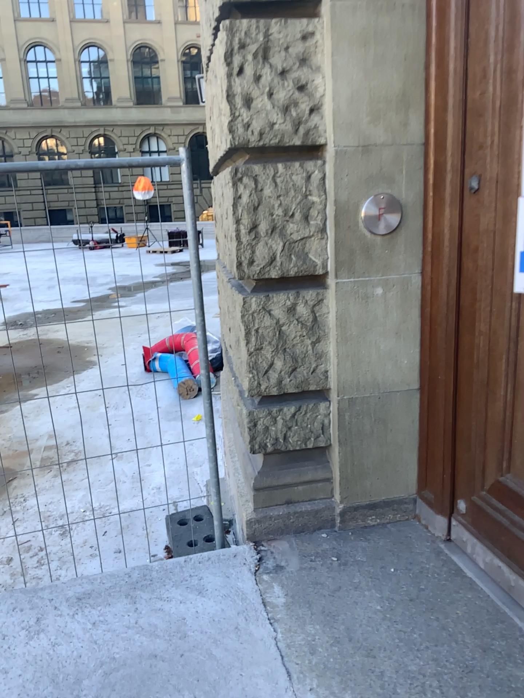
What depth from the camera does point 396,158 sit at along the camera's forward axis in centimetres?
227

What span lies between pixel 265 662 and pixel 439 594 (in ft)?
2.35

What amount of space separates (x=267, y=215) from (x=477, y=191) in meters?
0.79

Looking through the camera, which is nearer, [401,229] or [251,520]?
[401,229]

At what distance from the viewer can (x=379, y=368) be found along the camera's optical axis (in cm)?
247

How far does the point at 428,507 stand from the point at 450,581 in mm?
391

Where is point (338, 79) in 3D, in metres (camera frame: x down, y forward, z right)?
(-1.00, 2.18, 0.29)

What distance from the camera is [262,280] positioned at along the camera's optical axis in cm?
238

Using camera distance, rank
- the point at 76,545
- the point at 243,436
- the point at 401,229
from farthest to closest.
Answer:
1. the point at 76,545
2. the point at 243,436
3. the point at 401,229

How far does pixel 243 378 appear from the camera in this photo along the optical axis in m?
2.66

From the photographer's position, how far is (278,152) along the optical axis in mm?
2271

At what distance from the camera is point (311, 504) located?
2.62 meters

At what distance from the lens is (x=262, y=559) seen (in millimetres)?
2432

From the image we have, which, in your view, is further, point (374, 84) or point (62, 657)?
point (374, 84)

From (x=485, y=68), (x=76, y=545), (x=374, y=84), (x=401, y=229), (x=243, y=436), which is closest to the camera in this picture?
(x=485, y=68)

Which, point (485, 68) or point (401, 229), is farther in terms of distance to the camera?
point (401, 229)

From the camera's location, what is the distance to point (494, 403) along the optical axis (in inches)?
82.8

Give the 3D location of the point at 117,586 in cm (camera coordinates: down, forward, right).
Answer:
(99, 233, -58)

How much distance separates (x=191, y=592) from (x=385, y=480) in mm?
973

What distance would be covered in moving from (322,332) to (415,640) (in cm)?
118

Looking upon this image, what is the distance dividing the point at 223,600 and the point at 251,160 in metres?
1.70

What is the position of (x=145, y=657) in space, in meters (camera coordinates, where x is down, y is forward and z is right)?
(1.06, 1.93, -0.39)

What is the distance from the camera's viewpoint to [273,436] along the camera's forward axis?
8.32 ft
